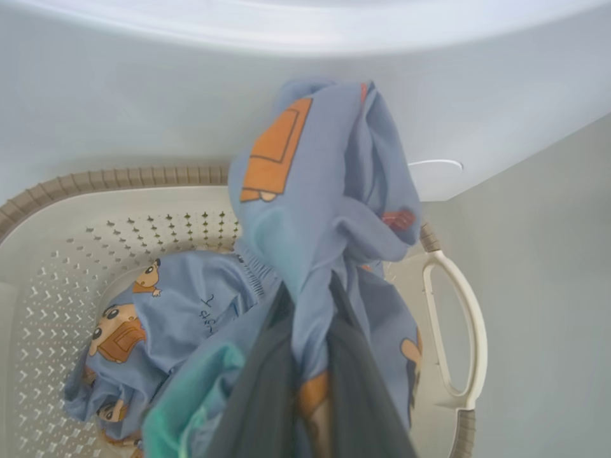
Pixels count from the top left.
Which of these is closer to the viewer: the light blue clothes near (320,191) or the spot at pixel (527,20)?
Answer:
light blue clothes near (320,191)
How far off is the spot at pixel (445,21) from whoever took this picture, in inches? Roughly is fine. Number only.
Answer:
6
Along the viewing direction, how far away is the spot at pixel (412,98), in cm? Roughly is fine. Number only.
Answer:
18
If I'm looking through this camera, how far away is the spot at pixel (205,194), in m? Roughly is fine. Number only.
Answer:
0.22
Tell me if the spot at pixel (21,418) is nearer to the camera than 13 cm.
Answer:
no
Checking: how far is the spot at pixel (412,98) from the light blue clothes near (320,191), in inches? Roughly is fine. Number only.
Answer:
5
